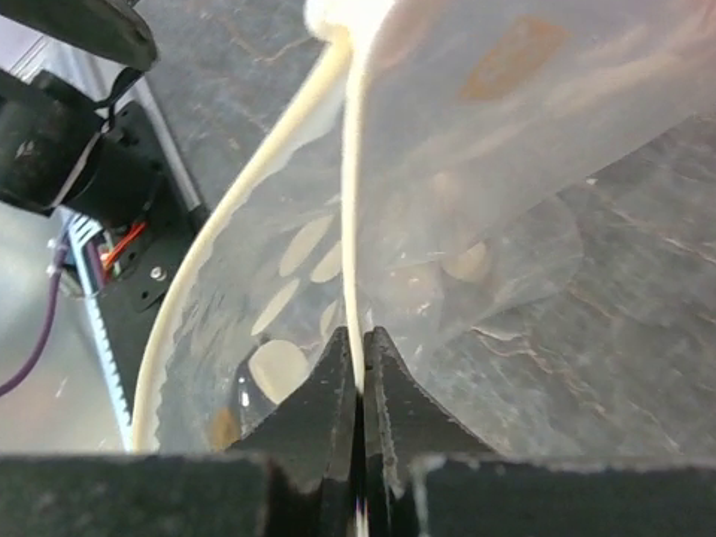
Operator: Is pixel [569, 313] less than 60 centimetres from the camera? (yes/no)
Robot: yes
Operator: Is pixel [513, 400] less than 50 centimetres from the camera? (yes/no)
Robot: yes
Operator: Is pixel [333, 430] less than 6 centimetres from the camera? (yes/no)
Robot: no
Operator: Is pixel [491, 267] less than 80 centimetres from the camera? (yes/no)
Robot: yes
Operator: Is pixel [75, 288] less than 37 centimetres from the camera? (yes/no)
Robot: no
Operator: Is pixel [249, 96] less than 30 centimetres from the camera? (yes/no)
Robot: no
